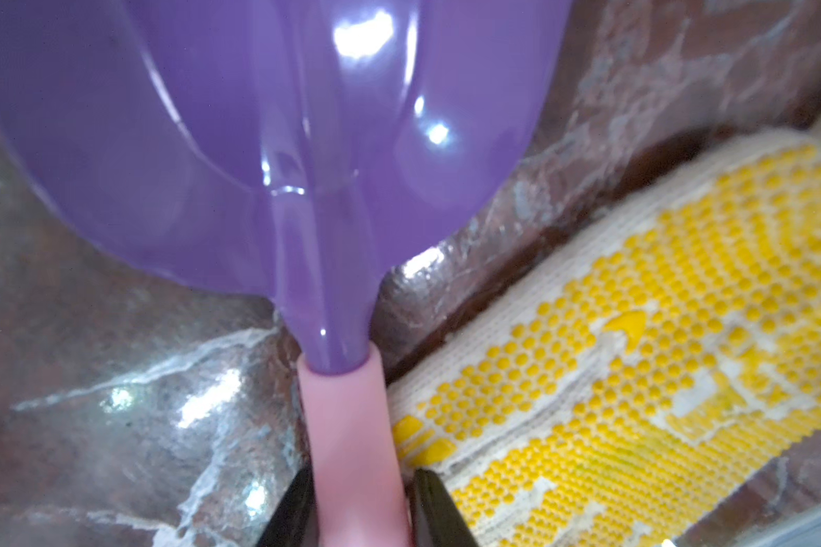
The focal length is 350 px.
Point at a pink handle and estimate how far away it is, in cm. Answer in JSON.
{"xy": [356, 468], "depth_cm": 7.4}
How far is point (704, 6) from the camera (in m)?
0.06
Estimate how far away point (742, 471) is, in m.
0.12
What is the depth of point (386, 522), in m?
0.08
